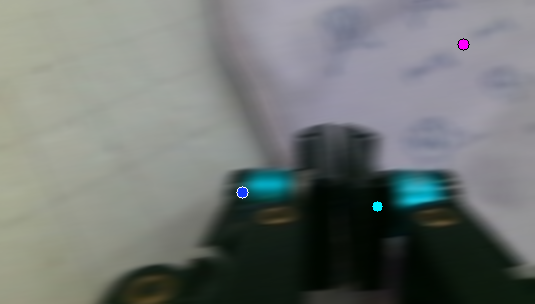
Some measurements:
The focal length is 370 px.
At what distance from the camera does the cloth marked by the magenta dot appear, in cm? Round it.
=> 16 centimeters
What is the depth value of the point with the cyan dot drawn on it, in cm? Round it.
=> 7 centimeters
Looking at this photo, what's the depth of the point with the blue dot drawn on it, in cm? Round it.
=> 8 centimeters
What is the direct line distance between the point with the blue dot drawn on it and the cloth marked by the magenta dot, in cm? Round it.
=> 14 centimeters
